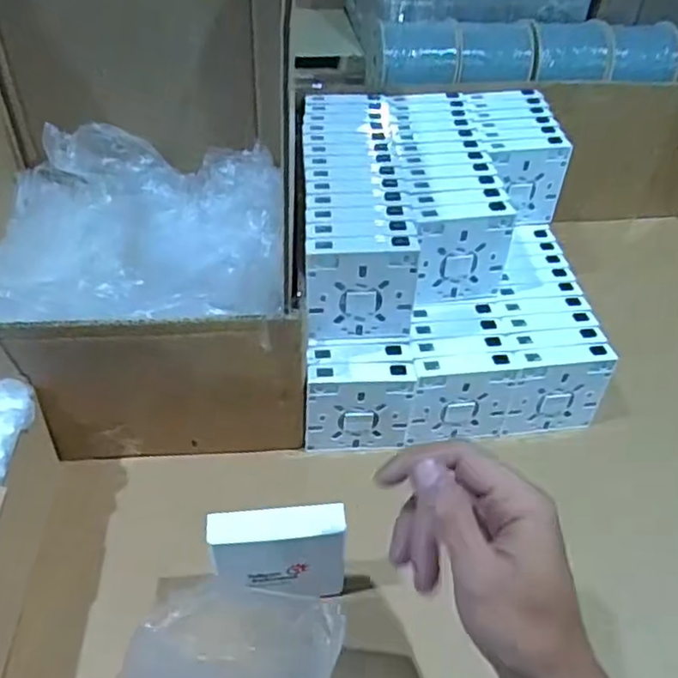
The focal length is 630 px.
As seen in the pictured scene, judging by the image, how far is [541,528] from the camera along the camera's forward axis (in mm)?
297

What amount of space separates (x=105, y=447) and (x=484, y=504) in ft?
1.09

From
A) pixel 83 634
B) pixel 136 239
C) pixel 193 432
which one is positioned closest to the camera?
pixel 83 634

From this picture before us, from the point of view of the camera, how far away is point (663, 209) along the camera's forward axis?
2.768ft

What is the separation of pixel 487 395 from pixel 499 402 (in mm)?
16

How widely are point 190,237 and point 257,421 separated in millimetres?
211

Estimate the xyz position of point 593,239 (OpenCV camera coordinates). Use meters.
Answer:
(0.328, -0.128, 0.817)

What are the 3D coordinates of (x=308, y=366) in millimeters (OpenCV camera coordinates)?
(-24, 22, 497)

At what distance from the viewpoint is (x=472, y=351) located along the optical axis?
1.710ft

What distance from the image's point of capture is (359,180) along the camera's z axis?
545 mm

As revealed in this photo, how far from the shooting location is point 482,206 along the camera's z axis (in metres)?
0.52

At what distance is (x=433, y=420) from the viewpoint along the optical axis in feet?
1.77

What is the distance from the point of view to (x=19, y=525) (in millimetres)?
479

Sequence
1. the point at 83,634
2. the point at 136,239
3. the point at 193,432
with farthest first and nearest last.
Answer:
the point at 136,239
the point at 193,432
the point at 83,634

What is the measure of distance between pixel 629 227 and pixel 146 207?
0.58 m

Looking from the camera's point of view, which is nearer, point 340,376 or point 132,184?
point 340,376

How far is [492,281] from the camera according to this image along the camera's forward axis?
0.56m

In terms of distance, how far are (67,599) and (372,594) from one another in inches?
8.36

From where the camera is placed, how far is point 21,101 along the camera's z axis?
0.61m

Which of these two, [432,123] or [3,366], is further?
[432,123]

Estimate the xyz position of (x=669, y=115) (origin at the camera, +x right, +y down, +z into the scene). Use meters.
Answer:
(0.401, -0.271, 0.768)

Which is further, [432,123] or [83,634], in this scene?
[432,123]

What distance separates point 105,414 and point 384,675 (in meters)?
0.28
